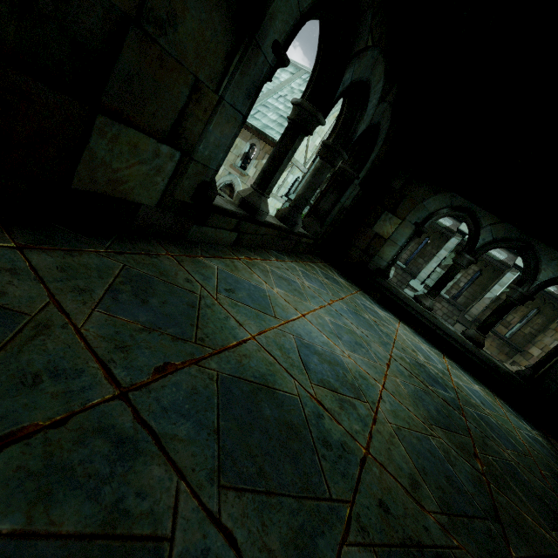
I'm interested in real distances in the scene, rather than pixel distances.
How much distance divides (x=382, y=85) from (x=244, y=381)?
3.55m

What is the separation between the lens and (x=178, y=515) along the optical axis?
2.52 ft

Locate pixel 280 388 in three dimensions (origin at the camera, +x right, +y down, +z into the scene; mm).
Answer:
(7, 581, 1481)

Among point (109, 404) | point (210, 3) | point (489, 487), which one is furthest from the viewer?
point (489, 487)

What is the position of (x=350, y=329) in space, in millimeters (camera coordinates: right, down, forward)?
(775, 540, 3006)

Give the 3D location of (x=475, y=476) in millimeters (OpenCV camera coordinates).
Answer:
(1345, 1351, 1909)

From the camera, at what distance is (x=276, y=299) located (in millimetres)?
2488

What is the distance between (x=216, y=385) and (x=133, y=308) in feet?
1.80

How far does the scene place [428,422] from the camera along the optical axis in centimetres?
219

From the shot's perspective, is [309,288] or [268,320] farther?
[309,288]

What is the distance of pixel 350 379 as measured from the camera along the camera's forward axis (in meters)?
2.02

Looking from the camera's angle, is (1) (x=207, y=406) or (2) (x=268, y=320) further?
(2) (x=268, y=320)

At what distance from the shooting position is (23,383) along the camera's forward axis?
818 millimetres

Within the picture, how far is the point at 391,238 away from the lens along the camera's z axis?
17.1ft

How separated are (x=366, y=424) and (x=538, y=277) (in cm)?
448

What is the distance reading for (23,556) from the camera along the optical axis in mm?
565

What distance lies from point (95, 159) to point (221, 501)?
1.66 meters

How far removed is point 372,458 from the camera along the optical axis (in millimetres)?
1445

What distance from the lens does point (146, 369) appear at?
3.61 feet

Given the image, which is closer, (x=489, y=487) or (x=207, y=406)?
(x=207, y=406)

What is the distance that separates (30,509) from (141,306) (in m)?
0.86

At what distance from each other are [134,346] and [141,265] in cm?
68

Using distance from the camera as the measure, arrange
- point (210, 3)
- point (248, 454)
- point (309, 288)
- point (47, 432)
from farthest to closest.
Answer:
point (309, 288) > point (210, 3) > point (248, 454) > point (47, 432)
